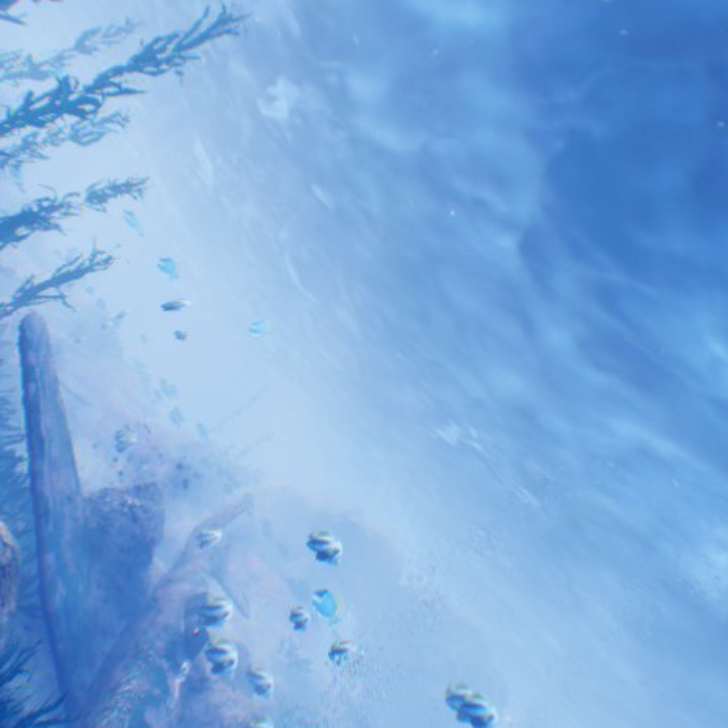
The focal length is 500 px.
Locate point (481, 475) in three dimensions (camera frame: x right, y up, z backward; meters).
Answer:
(5.45, -5.06, -24.29)

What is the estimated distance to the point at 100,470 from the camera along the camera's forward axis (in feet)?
69.9

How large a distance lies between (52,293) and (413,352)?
1886 centimetres

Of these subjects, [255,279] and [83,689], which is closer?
[83,689]

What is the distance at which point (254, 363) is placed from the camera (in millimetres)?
59216

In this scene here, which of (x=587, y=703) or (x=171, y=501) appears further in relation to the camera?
(x=587, y=703)

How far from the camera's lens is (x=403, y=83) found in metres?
12.5

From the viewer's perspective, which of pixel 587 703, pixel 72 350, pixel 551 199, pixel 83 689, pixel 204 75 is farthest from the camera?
pixel 587 703

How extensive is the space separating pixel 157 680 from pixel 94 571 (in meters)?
2.66

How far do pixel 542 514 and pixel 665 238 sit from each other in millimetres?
14695

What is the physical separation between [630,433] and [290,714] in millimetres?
14368

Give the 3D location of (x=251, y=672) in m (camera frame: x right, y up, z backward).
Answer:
(-2.40, -6.38, -11.06)

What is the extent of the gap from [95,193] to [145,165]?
39336 mm

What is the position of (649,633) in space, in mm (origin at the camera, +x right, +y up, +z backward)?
(10769, -10068, -20550)

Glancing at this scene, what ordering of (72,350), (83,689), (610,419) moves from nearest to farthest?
(83,689), (610,419), (72,350)

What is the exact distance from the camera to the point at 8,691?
6711 mm

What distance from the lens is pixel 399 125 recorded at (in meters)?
13.6

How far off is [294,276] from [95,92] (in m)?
20.3

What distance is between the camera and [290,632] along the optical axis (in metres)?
22.1

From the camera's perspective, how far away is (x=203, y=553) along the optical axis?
43.8 ft

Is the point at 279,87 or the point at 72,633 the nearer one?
the point at 72,633

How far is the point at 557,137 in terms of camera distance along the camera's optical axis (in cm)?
1011

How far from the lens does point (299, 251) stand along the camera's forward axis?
25680mm
